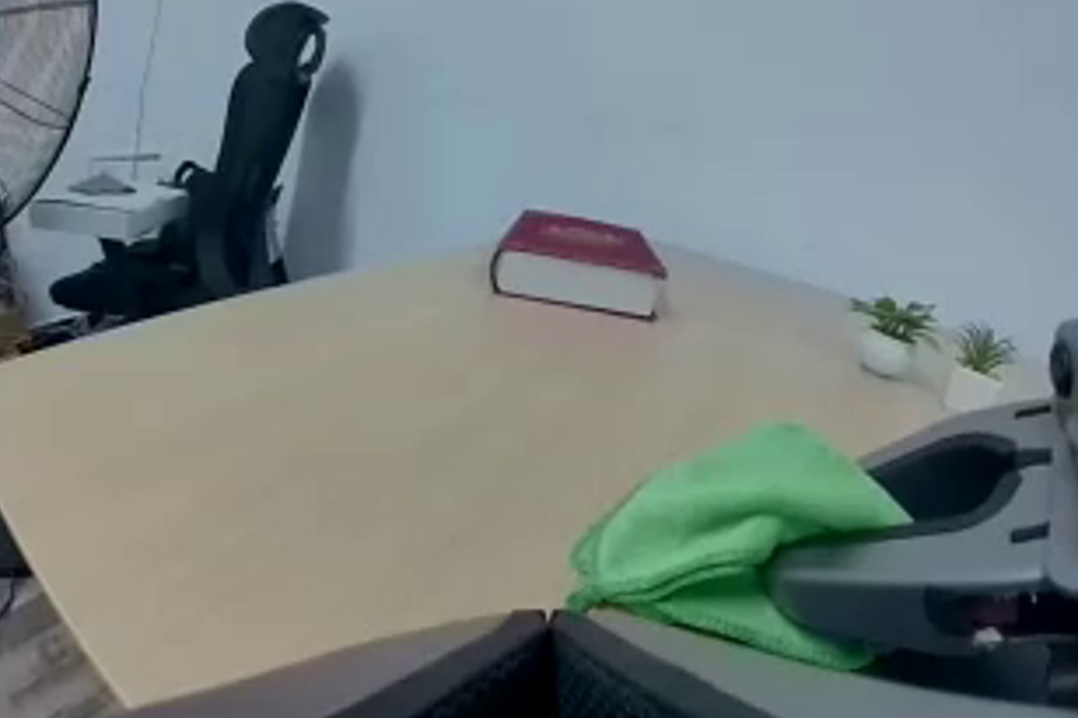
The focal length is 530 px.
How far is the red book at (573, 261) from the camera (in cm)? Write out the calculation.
Real size ~ 16.8 cm
Edges: (498, 248), (663, 278)
Size in pixels = sqrt((663 - 498)**2 + (278 - 248)**2) = 168 px
Distance from the camera = focal length * real size / size in pixels = 530 * 16.8 / 168 = 53.0 cm
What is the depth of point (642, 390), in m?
0.391
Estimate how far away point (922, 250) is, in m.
0.837
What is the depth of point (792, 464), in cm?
17.3
